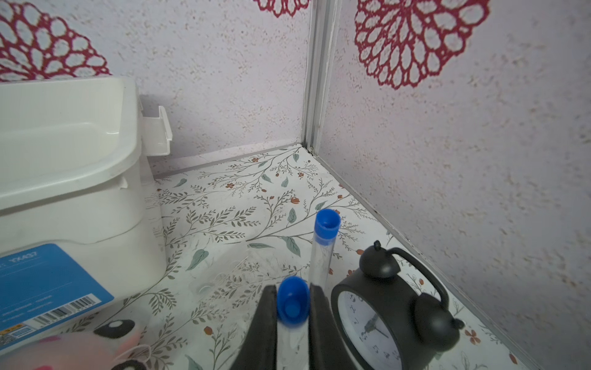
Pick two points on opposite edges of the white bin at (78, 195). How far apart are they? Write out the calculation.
Real span ≈ 26.3 cm
Edge pixels: (85, 78), (85, 314)
Span in the image = 314 - 78 = 236 px
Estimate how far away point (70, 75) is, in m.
0.309
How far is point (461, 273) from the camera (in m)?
0.314
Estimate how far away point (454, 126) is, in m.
0.279
